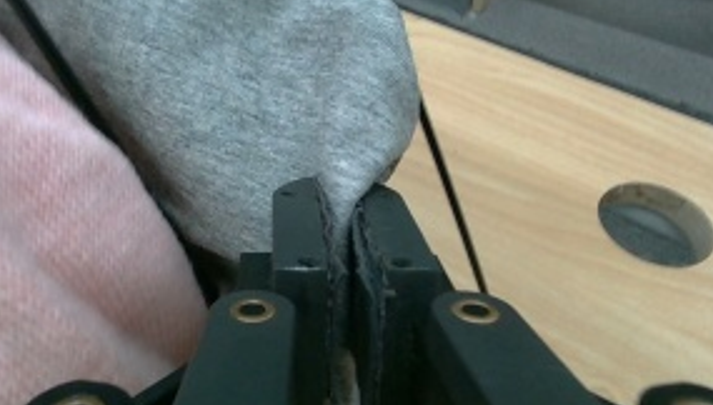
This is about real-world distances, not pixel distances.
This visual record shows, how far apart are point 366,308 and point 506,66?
299 millimetres

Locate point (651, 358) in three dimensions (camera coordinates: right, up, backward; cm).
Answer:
(11.6, -6.2, -23.4)

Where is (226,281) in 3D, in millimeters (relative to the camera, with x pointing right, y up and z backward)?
(-36, -22, -147)

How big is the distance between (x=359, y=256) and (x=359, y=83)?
0.045 m

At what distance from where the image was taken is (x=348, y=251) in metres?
0.097

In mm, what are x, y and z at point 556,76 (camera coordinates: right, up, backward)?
(119, 77, -344)

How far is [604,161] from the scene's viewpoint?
301 millimetres

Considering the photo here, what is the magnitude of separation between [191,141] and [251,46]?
0.090 ft

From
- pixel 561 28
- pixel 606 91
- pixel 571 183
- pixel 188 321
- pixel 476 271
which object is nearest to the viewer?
pixel 188 321

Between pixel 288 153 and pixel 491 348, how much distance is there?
0.072 metres

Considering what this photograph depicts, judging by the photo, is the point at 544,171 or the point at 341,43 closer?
the point at 341,43

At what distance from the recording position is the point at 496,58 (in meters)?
0.354

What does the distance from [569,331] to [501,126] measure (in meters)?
0.123

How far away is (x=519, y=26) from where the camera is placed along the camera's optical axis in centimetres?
139.2

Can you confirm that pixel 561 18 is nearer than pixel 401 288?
No

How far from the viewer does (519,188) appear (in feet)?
0.941

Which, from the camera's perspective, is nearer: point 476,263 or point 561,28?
point 476,263

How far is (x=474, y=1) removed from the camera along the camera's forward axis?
54.82 inches

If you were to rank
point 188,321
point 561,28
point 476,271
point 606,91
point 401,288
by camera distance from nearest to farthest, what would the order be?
point 401,288, point 188,321, point 476,271, point 606,91, point 561,28

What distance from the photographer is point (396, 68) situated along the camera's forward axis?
124 millimetres

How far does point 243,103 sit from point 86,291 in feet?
0.179

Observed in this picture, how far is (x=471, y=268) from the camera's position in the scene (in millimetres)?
251

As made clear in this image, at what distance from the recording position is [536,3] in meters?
1.453
